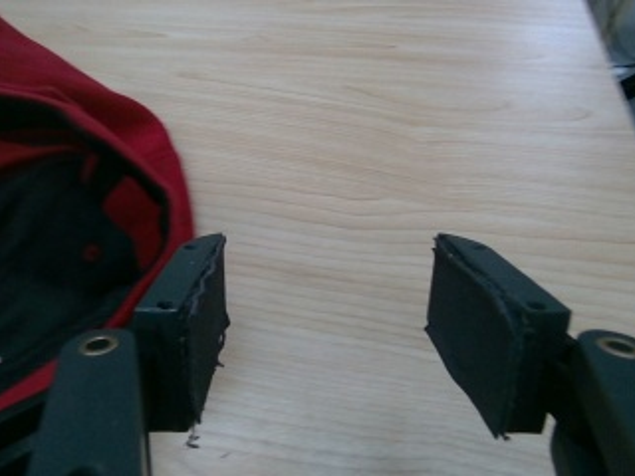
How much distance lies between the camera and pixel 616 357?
6.5 centimetres

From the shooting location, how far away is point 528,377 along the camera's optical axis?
72 mm

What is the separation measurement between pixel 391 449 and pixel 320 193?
0.12 m

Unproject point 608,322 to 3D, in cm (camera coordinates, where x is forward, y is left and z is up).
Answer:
(17.1, -11.1, -3.2)

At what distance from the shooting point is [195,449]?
14.0cm

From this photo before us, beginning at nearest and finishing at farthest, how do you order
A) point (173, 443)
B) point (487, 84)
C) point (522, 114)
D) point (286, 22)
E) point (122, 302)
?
point (173, 443)
point (122, 302)
point (522, 114)
point (487, 84)
point (286, 22)

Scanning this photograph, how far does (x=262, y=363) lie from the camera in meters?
0.16

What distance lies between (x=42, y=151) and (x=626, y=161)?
0.29 meters

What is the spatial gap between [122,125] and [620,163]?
0.26m

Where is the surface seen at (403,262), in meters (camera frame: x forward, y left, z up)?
(0.189, -0.037, -0.011)

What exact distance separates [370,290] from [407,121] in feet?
0.39

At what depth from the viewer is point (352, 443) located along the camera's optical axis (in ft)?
0.47

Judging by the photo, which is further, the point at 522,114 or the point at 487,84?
the point at 487,84

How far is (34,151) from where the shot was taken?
20.6 centimetres

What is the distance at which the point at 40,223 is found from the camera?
0.19m

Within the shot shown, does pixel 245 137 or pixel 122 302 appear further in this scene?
pixel 245 137

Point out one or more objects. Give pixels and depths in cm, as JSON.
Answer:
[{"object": "cap", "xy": [20, 199], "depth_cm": 19.4}]

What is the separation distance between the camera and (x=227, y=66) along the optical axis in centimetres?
29.6
